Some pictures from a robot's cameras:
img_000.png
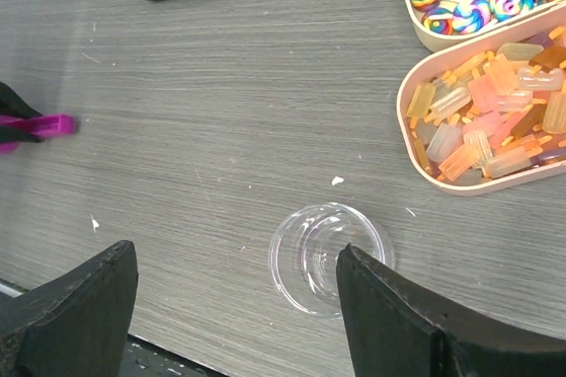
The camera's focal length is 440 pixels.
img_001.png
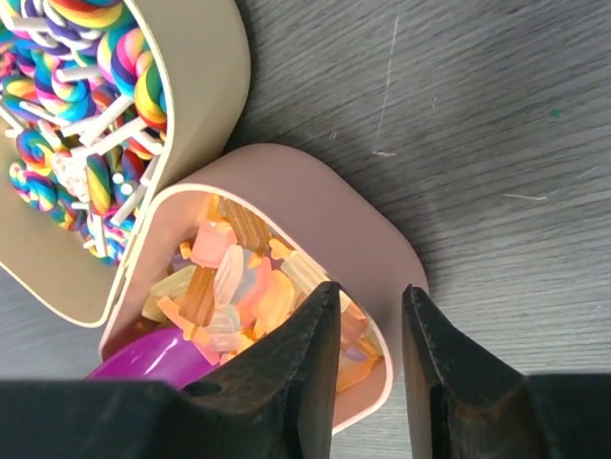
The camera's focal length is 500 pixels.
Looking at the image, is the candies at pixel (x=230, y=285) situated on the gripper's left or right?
left
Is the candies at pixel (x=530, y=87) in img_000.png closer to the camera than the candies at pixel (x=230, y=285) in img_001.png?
Nope.
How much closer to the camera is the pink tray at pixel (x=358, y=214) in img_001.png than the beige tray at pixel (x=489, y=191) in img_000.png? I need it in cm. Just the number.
14.2
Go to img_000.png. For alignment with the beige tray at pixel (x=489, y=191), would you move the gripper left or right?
right
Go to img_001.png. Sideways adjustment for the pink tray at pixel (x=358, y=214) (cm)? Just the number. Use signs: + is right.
-0.4
